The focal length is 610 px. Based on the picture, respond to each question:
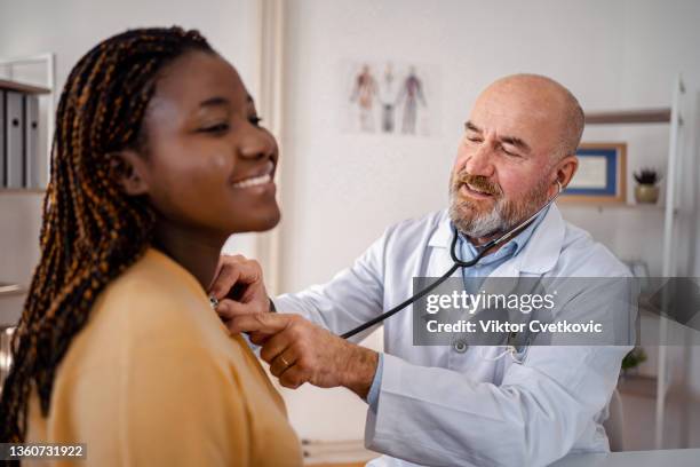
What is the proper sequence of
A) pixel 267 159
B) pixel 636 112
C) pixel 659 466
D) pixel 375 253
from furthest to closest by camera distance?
pixel 636 112 > pixel 375 253 > pixel 659 466 > pixel 267 159

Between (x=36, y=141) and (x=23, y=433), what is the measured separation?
1.91 m

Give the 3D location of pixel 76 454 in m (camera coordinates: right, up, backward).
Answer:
(-0.24, -0.19, -0.53)

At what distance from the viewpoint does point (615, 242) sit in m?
2.62

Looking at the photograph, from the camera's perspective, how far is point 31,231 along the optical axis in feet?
8.59

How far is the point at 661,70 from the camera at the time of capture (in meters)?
2.53

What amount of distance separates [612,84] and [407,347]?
6.16ft

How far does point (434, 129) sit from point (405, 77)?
10.0 inches

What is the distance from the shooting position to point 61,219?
623mm

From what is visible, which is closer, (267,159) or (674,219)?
(267,159)

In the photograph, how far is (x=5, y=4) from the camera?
8.49 ft

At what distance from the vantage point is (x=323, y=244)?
256 centimetres

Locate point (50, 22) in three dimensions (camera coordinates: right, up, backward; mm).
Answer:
(-1238, 874, -2520)

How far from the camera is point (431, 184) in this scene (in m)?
2.62

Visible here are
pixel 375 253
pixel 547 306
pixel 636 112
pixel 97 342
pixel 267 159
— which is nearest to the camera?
pixel 97 342

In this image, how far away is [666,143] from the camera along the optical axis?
2.52 metres

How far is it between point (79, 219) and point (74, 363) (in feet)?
0.48

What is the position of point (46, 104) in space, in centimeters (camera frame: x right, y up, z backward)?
(-126, 53, -252)

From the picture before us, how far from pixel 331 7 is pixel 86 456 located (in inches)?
89.6

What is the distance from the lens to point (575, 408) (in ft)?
3.41

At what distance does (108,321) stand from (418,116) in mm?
2217

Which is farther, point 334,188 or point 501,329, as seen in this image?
point 334,188

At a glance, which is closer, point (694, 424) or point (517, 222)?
point (517, 222)
